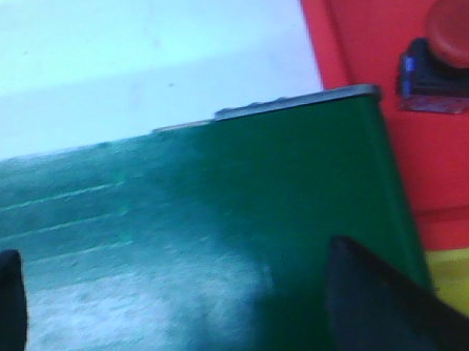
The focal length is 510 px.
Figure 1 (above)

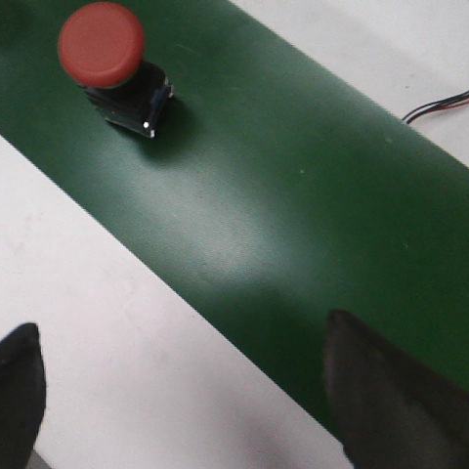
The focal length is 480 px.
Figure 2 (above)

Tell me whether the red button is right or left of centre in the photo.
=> left
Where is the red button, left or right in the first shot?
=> right
